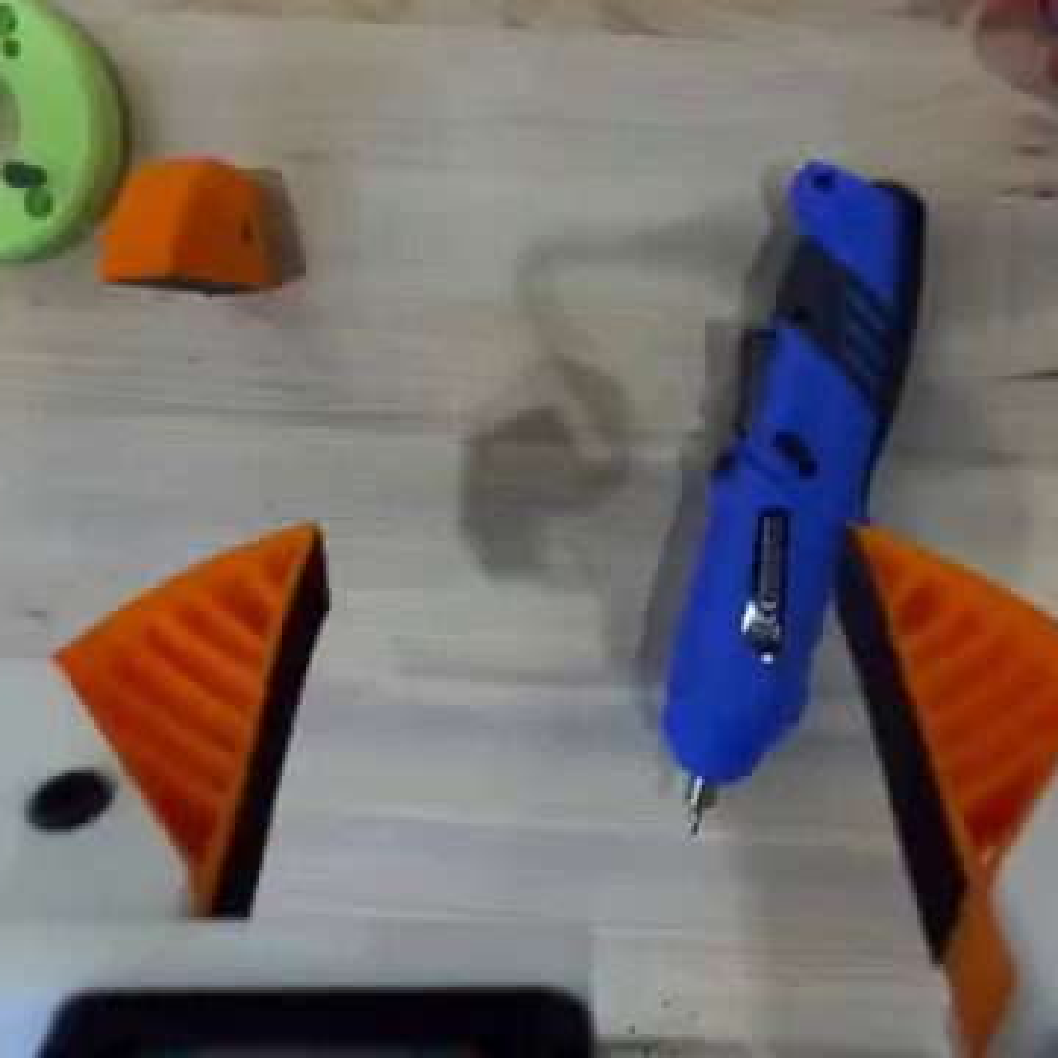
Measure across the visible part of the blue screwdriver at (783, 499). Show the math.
Physical span ≈ 23.0 cm
Endpoints: (691, 823), (874, 182)
Span in pixels = √((874 − 691)² + (823 − 182)²) = 667 px
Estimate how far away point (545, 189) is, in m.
0.36
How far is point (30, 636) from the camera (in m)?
0.40
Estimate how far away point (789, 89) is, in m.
0.36
